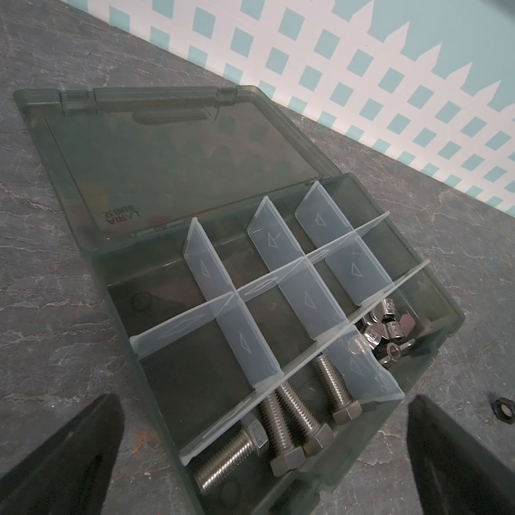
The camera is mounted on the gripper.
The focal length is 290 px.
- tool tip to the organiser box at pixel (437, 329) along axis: 170 mm.
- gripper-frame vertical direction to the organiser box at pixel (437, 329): Down.
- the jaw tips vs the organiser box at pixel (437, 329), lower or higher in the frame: Lower.
